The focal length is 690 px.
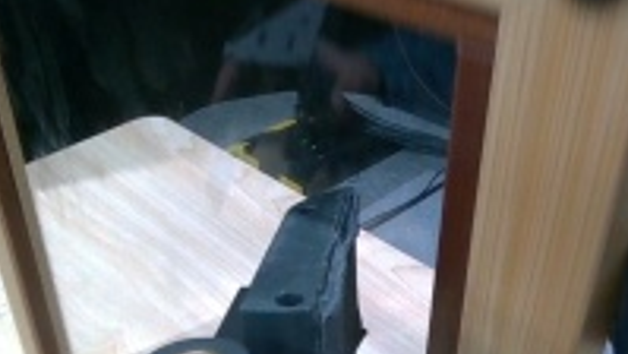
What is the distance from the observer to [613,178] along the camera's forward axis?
0.070m

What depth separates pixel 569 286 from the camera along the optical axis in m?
0.078

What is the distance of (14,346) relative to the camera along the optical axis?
43.6cm

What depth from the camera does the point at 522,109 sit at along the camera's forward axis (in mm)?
75

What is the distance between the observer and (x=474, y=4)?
7.4 cm

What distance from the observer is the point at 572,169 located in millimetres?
73

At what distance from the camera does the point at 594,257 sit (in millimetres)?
75

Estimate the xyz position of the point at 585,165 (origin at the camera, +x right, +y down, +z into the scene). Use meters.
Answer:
(0.030, -0.001, 0.071)

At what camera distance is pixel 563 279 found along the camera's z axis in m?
0.079

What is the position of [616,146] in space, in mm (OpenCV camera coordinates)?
(32, -3, 68)

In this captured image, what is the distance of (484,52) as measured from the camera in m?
0.076
